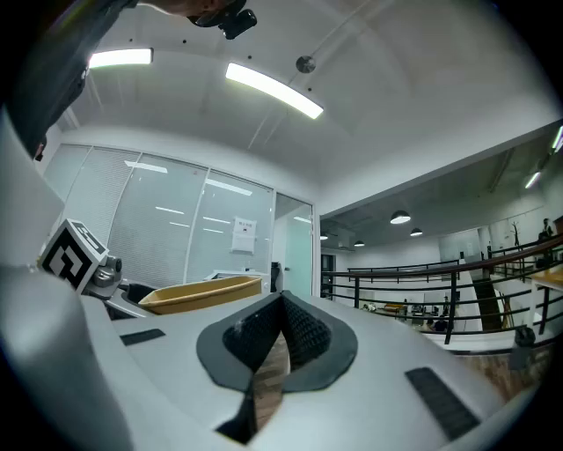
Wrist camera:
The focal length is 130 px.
Point 214,167 lies at roughly 1.74 m from the camera.
The picture puts point 395,284 at a depth of 4.39 m.
The distance from the camera to point 356,237 is 5.70 m.
